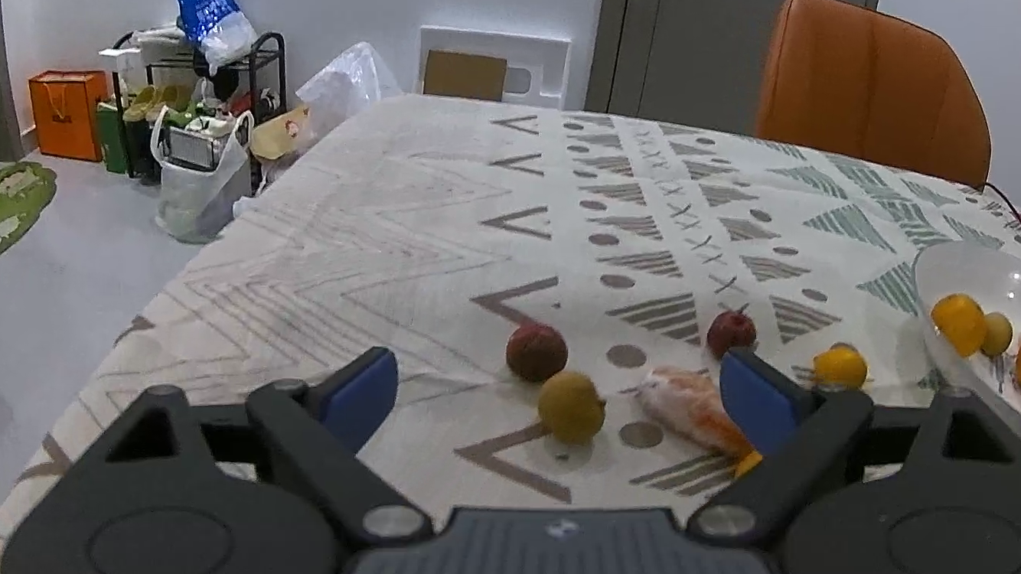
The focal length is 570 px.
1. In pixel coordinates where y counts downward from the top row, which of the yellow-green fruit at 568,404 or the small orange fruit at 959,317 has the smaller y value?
The small orange fruit.
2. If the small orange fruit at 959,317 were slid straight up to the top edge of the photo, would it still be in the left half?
No.
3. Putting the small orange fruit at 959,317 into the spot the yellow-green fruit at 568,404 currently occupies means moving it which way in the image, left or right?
Left.
